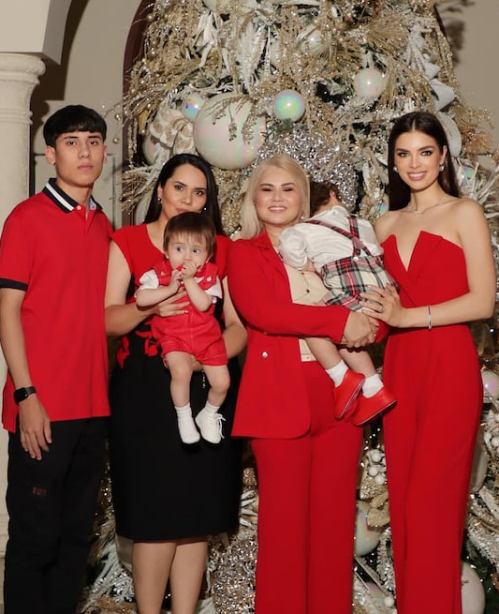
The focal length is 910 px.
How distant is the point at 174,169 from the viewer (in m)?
2.94

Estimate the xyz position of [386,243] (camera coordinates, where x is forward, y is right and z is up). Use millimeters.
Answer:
(2911, 442, 206)

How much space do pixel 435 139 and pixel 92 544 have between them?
7.47ft

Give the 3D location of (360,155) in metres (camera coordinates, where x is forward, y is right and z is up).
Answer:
(3.53, 0.44, 0.60)

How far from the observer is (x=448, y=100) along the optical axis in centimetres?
362

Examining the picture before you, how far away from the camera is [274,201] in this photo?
9.16 ft

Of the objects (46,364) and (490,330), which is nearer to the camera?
(46,364)

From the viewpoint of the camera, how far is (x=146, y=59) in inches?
149

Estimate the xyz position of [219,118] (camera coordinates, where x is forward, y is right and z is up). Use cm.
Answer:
(341, -11, 71)

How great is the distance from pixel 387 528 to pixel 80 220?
1.68 m

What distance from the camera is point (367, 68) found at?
352 centimetres

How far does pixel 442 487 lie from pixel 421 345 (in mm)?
436

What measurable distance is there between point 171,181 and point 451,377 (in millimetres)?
1083

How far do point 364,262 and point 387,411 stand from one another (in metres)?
0.49

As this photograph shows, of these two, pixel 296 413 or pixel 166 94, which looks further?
pixel 166 94

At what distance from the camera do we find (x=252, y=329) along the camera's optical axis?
9.42 feet

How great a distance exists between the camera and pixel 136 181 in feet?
12.7

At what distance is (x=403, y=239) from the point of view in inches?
113

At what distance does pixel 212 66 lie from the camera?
12.1 feet

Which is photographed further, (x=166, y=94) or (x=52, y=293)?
(x=166, y=94)

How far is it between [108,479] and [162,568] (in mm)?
1020
